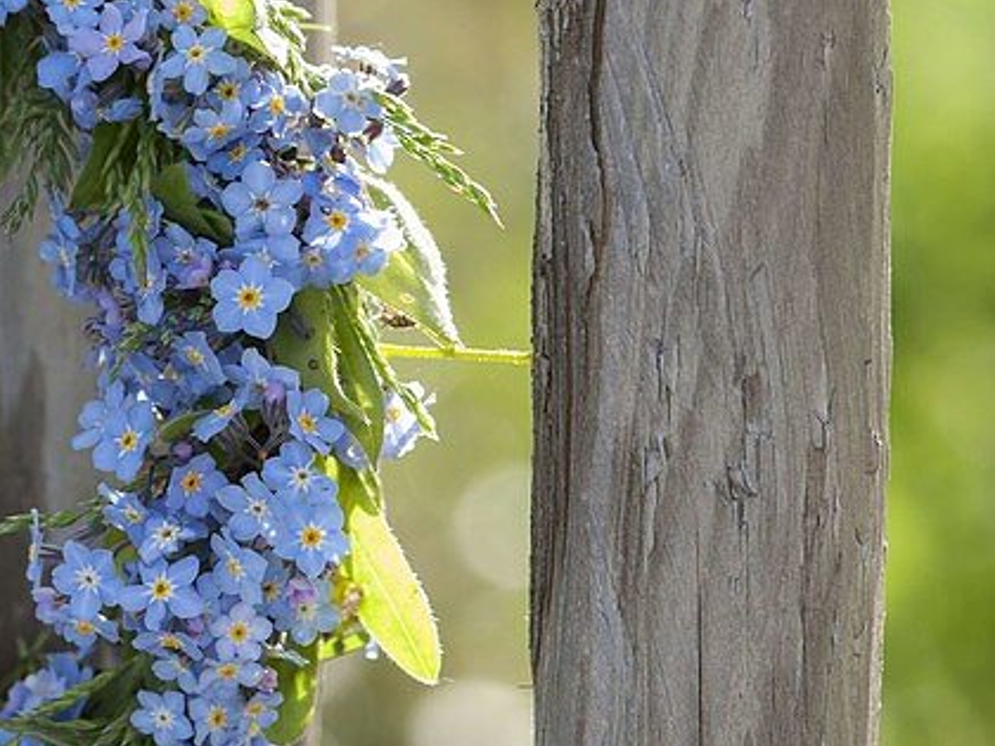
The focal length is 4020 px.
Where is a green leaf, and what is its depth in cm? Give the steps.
Pixel: (392, 597)
Edge pixels: (354, 503), (427, 680)
Apparent span = sqrt((427 - 354)^2 + (680 - 503)^2) = 191 px
Actual span: about 2.6 cm
Depth = focal length * actual span / apparent span = 4020 * 2.6 / 191 = 54.7 cm
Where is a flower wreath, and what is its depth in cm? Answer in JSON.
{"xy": [138, 230], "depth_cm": 53.9}
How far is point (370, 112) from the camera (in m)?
0.54
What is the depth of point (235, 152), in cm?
54.8
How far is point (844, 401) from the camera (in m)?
0.54
